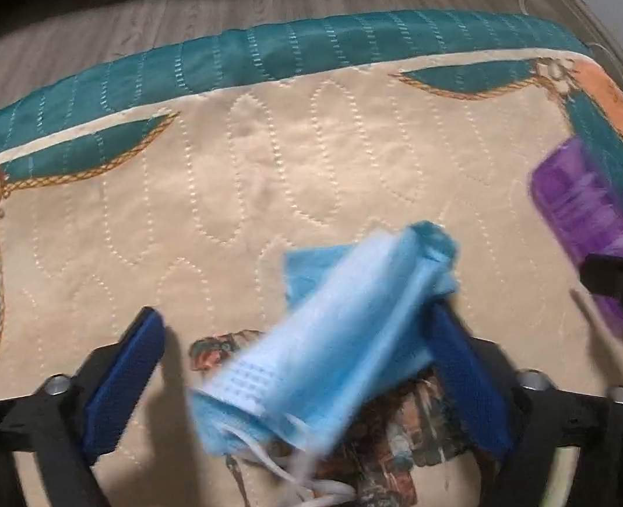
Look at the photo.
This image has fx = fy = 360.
(1) Does the crumpled blue face mask at pixel (343,341) lie farther from the camera than the point at (319,46)? Write 1 for yes and 0 for no.
Solution: 0
(2) Does the point at (570,184) lie farther from the camera than the point at (376,457)? Write 1 for yes and 0 for no.
Solution: 1
(3) Does the point at (380,63) lie farther from the camera than the point at (77,317)? Write 1 for yes and 0 for no.
Solution: 1
(4) What's the length of the vector from the point at (319,46) to the crumpled blue face mask at pixel (343,341)?
Solution: About 13.2 cm
(5) What depth does the camera see the point at (14,189) at?
Solution: About 12.2 cm
(6) what is distance between the point at (14,189) and the point at (77,317)
Solution: About 7.0 cm
(7) Work out how far the point at (488,127) is from the camera's viewpoint.
Solution: About 15.0 cm
(8) How far is the point at (570,184) to the point at (380,63)?
Solution: About 11.3 cm
